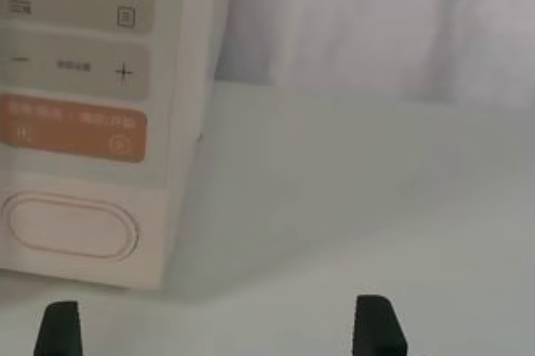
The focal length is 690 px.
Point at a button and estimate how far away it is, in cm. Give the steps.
Pixel: (42, 221)
Opposite edges: (4, 217), (138, 236)
Size in the image = √((138 - 4)² + (236 - 217)²) = 135 px
Physical size ≈ 5.6 cm
Depth = focal length × physical size / size in the image = 690 × 5.6 / 135 = 28.6 cm
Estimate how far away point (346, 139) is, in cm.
45.8
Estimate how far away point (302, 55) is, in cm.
59.5
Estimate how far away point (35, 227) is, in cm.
28.5
